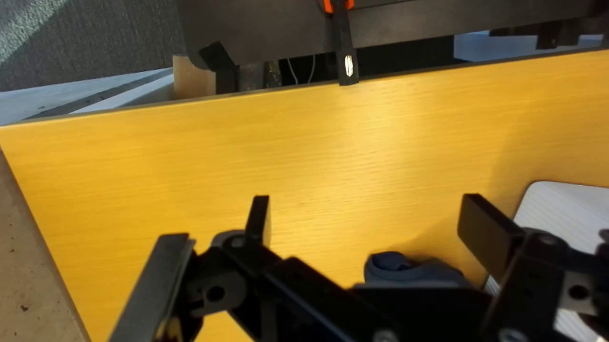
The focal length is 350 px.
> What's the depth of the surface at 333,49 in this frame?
362 mm
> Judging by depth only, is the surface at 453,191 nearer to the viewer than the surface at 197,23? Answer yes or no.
no
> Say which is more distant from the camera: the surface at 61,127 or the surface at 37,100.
the surface at 37,100
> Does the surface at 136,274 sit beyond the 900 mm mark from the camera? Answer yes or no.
no
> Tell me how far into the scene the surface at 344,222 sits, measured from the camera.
441 mm
